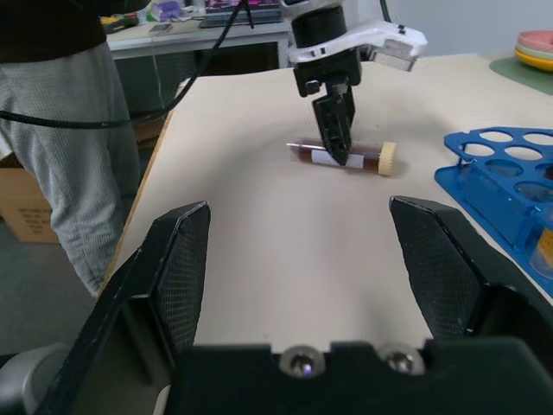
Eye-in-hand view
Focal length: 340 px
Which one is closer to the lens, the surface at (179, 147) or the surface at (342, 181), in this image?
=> surface at (342, 181)
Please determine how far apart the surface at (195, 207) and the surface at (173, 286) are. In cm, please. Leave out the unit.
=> 2.7
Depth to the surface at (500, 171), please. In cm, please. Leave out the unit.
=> 27.1
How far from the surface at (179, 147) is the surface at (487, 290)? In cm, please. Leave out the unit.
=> 40.5
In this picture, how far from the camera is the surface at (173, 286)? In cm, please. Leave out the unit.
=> 6.8
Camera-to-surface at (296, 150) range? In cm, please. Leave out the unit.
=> 36.2
